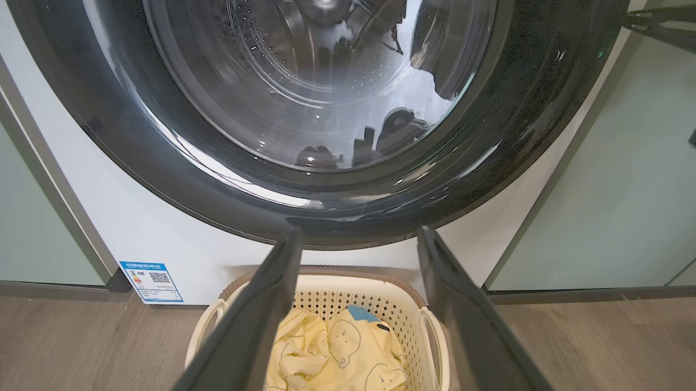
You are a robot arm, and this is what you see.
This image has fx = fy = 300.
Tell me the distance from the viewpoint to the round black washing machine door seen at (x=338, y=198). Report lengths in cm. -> 34.1 cm
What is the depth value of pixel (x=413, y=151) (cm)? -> 31.8 cm
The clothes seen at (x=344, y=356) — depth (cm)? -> 43.5 cm
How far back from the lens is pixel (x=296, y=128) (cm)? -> 33.0 cm
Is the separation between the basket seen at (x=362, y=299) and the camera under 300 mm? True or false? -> False
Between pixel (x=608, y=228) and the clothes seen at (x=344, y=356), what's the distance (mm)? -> 443 mm
